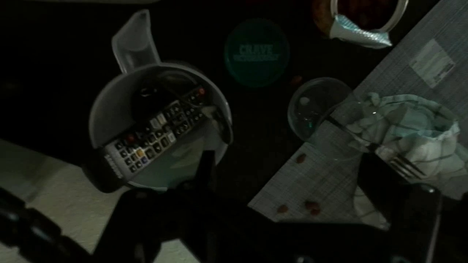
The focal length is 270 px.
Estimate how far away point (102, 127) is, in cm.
25.8
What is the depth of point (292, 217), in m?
0.46
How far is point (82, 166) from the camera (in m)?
0.23
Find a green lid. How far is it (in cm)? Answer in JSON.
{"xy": [257, 46], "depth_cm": 34.1}
